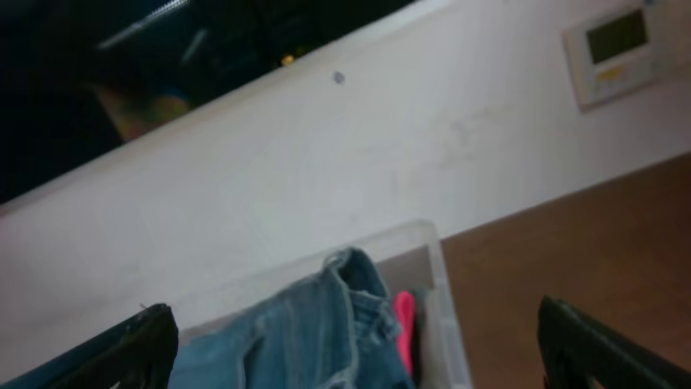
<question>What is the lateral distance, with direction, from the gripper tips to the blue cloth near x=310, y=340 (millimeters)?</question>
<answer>31 millimeters to the left.</answer>
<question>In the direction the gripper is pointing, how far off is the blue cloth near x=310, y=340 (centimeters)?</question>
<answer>16.8 centimeters.</answer>
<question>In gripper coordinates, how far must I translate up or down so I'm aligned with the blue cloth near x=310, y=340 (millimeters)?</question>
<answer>190 millimeters down.</answer>
